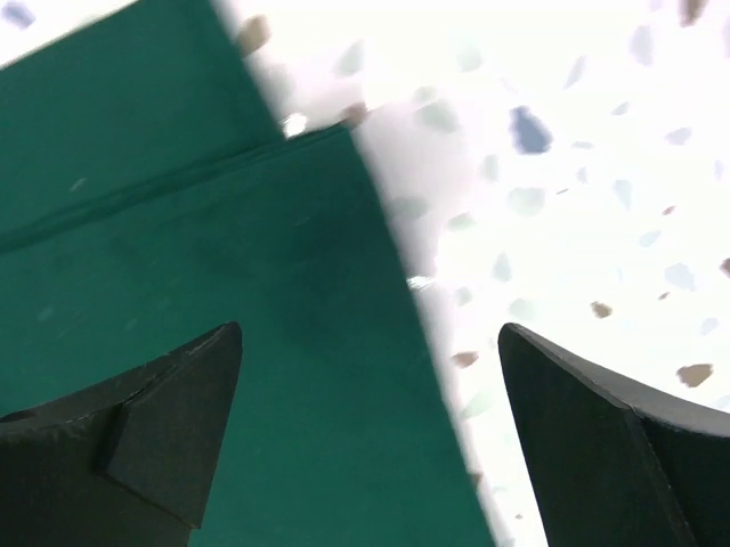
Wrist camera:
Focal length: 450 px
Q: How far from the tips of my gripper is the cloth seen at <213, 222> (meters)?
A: The separation between the fingertips and the cloth seen at <213, 222> measures 0.080 m.
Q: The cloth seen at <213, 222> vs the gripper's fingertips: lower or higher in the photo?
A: In the photo, the cloth seen at <213, 222> appears higher than the gripper's fingertips.
